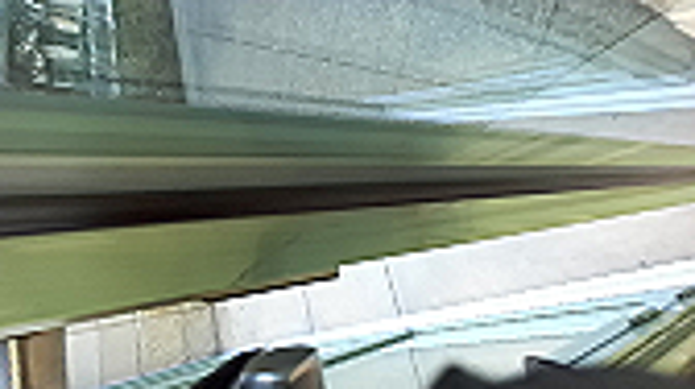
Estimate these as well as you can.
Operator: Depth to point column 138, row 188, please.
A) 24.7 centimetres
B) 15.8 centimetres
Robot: B
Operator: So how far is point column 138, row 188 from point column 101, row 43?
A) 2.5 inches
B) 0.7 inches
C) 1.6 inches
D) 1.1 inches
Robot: A
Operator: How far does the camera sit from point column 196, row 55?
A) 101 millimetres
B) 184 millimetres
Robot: B
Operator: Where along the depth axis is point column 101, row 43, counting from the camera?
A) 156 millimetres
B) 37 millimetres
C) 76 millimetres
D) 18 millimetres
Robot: A
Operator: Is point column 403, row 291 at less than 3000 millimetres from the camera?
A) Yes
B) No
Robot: A
